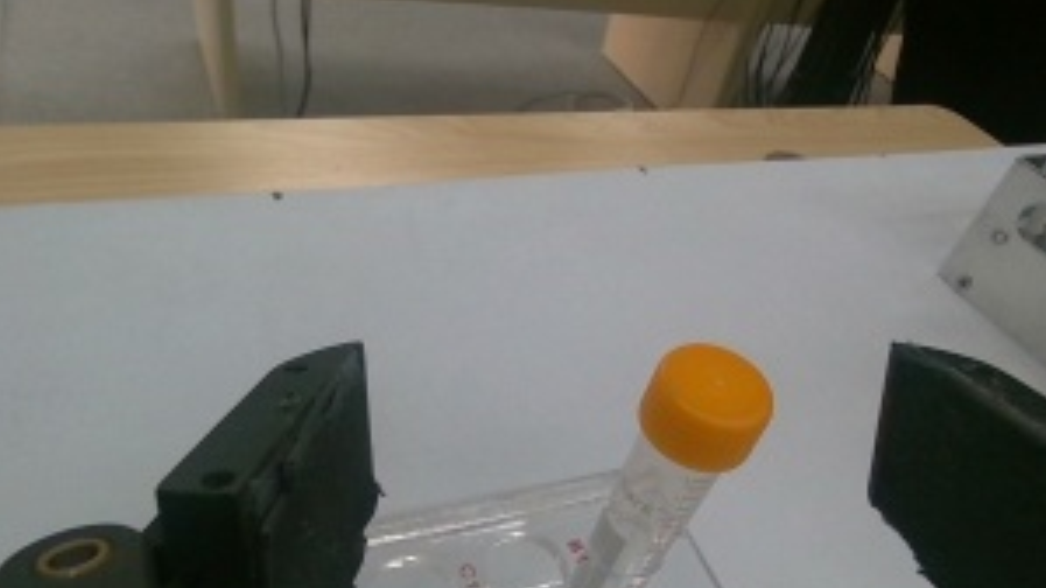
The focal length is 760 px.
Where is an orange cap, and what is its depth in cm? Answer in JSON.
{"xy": [708, 397], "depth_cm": 12.5}
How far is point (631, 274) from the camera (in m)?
0.356
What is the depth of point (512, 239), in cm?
35.6
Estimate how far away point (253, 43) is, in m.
1.440
